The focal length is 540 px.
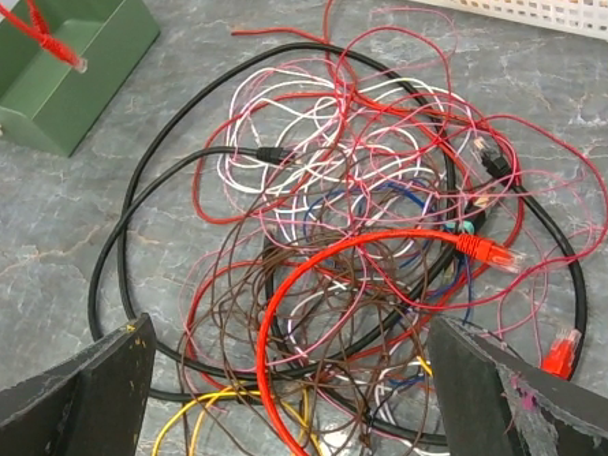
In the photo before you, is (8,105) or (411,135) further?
(8,105)

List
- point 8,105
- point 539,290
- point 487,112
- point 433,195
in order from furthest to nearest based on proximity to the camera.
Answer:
point 8,105, point 487,112, point 433,195, point 539,290

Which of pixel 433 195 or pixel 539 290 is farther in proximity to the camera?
pixel 433 195

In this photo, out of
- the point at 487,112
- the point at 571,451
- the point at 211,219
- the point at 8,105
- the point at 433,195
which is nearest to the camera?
the point at 571,451

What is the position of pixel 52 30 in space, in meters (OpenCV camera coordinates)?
(-0.328, -0.257, 0.701)

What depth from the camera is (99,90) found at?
1.870ft

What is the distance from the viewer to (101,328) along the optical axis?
0.432m

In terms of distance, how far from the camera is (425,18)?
1.655ft

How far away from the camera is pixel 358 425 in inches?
12.64

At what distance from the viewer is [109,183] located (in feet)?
1.712

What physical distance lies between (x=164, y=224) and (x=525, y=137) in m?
0.303

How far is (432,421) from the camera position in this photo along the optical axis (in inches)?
12.49

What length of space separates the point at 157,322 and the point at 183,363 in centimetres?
5.8

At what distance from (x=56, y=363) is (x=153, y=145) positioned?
0.721ft

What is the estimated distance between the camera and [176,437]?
362 millimetres

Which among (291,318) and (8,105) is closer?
(291,318)

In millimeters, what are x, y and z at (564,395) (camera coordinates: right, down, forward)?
(44, 28, 88)

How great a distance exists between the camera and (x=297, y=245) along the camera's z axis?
1.346ft

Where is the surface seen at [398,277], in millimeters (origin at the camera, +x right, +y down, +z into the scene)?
(64, 34, 364)

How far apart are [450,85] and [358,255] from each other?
0.174m

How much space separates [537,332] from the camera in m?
0.327

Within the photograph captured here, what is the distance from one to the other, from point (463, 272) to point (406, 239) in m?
0.045

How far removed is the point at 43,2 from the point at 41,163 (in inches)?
9.61
